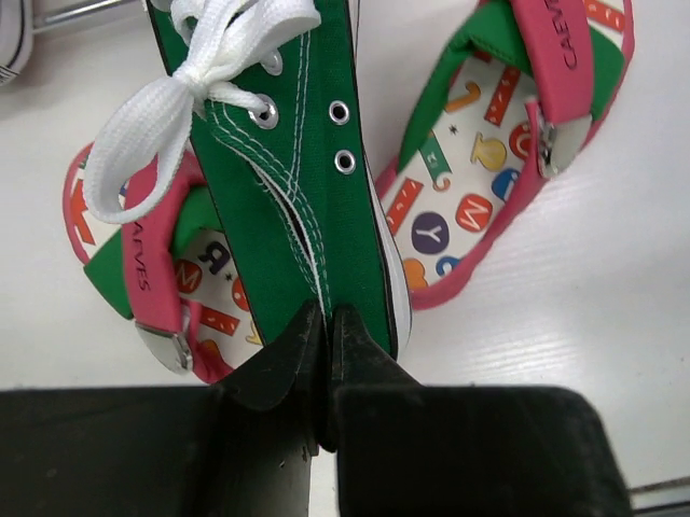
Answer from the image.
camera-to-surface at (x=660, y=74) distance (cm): 29
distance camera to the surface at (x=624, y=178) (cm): 29
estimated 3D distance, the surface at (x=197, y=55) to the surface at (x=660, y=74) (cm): 32
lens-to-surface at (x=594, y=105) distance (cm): 24
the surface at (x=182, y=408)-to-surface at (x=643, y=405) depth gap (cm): 25
